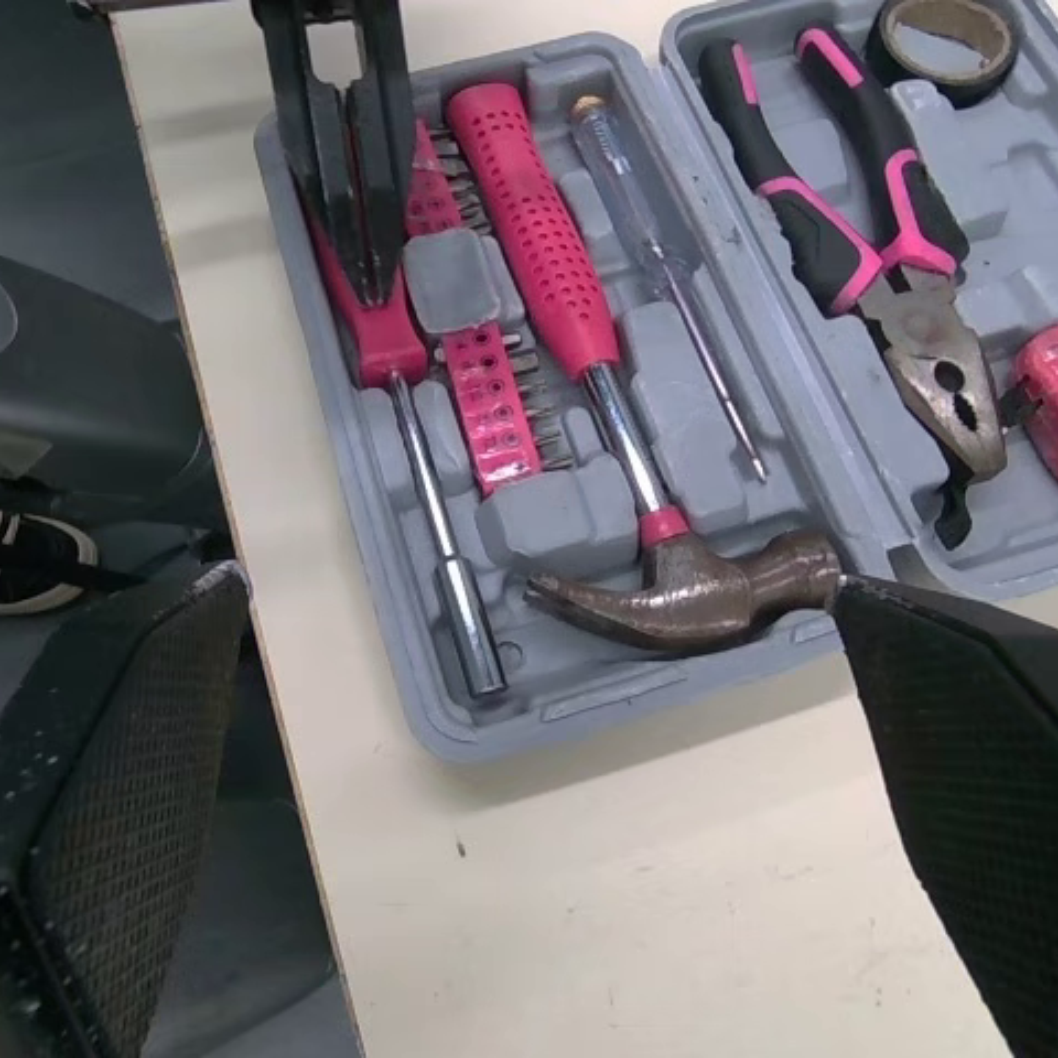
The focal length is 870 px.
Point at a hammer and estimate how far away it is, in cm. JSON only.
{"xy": [702, 600], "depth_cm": 20.6}
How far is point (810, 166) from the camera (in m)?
0.258
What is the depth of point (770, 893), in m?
0.201
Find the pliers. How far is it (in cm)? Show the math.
Location: (898, 285)
Opposite edges: (817, 303), (959, 228)
Size in the image = √((959 - 817)² + (303 - 228)²) = 161 px
True size ≈ 4.6 cm
Depth = focal length × true size / size in the image = 870 × 4.6 / 161 = 24.9 cm
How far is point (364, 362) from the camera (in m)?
0.226
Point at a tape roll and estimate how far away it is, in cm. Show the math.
Location: (959, 45)
Opposite edges: (867, 54), (1017, 54)
Size in the image = 1017 - 867 = 150 px
True size ≈ 4.5 cm
Depth = focal length × true size / size in the image = 870 × 4.5 / 150 = 26.1 cm
